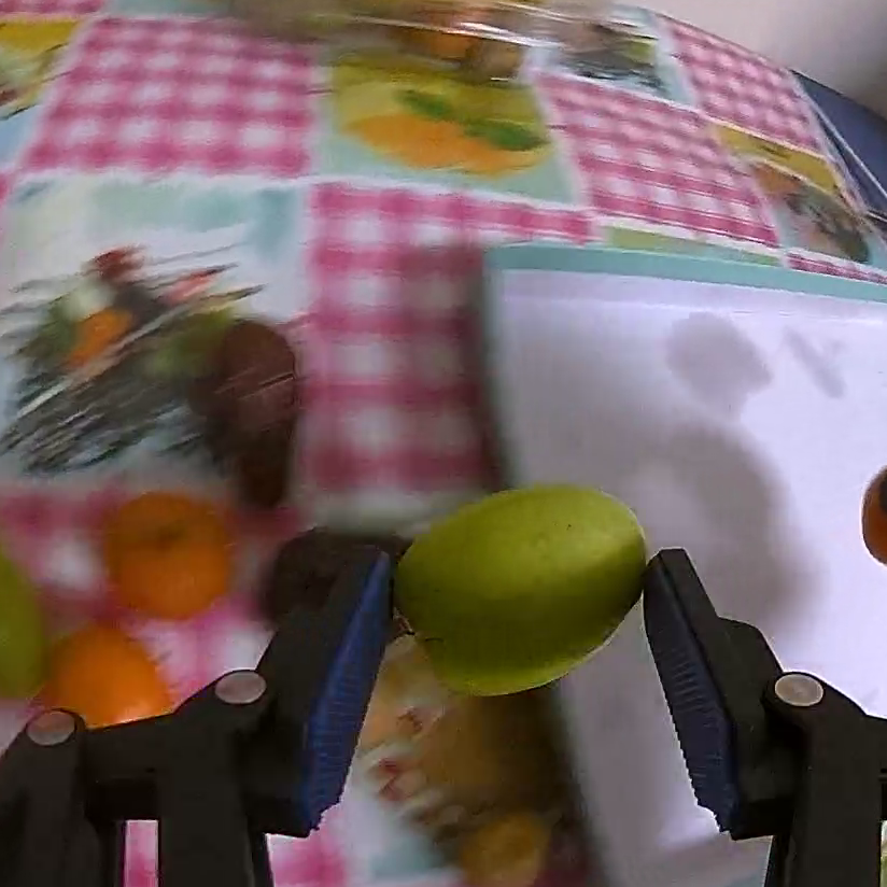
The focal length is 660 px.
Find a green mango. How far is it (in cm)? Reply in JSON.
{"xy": [522, 589], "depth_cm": 10.9}
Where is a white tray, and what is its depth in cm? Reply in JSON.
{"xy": [716, 406], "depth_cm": 26.5}
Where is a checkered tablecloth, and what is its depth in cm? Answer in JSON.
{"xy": [156, 83], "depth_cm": 23.9}
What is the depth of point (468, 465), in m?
0.22
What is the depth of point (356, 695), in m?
0.09
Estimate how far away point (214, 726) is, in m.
0.07
